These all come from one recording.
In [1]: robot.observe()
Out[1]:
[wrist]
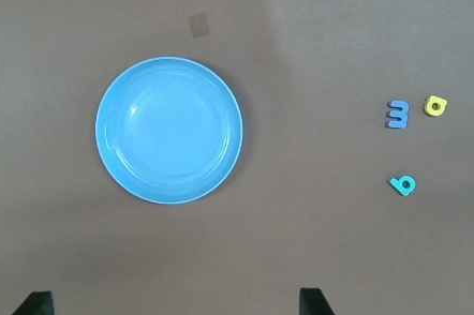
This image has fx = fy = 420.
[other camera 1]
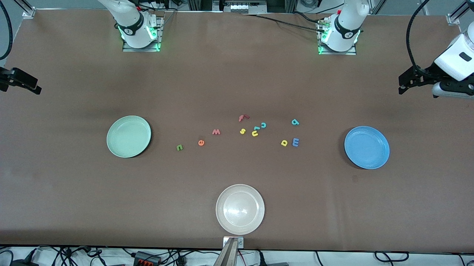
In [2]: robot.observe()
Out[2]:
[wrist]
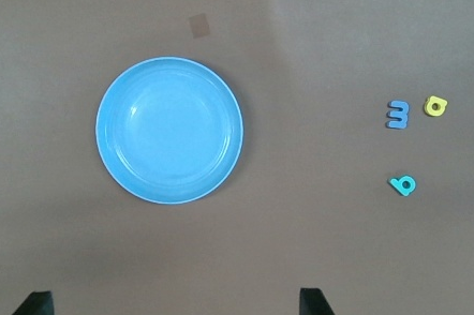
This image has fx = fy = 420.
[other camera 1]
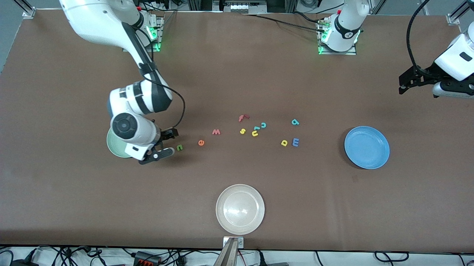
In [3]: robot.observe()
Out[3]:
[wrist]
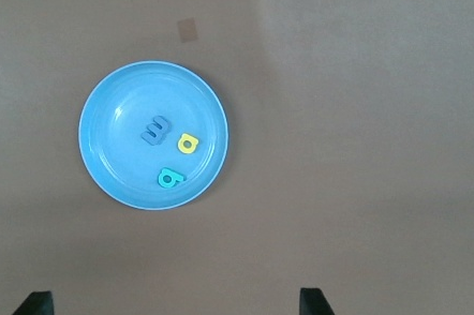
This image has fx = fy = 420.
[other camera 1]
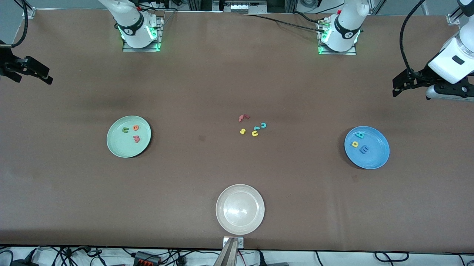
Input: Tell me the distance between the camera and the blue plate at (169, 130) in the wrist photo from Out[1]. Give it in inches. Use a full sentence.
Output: The blue plate at (169, 130) in the wrist photo from Out[1] has a depth from the camera of 22.5 inches.
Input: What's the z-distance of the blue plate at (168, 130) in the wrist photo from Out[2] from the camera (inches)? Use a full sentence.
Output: The blue plate at (168, 130) in the wrist photo from Out[2] appears at a camera distance of 22.5 inches.
